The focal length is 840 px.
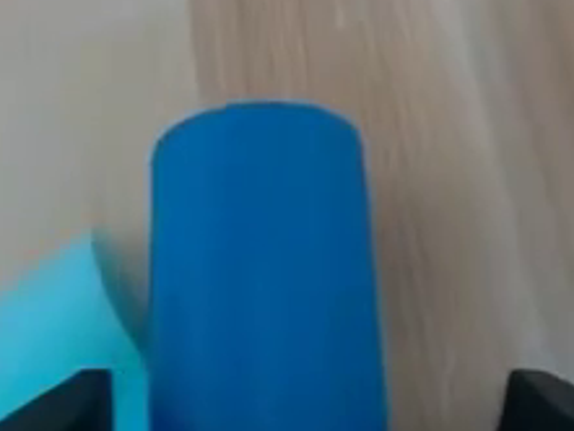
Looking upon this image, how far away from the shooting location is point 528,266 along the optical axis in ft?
0.345

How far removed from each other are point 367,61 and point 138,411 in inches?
2.28

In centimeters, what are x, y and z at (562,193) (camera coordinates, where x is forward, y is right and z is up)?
(10.7, 3.4, 0.3)

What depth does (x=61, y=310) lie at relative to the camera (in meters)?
0.107

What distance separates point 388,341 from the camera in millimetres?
108

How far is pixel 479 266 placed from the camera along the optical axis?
0.107m

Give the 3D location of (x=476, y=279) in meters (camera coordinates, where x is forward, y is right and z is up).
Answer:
(0.106, 0.024, -0.008)

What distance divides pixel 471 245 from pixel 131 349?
1.78 inches

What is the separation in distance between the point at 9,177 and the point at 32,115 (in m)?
0.011

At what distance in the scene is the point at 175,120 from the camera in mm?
126

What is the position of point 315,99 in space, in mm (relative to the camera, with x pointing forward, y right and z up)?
(121, 4, 16)

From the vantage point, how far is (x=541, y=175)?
0.357ft

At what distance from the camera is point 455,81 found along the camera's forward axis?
116mm

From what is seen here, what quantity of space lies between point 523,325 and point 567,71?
0.035 metres

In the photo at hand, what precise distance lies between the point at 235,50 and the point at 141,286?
3.8 centimetres

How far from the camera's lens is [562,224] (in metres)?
0.106

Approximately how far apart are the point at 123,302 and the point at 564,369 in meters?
0.056

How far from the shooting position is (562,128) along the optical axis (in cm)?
11.0
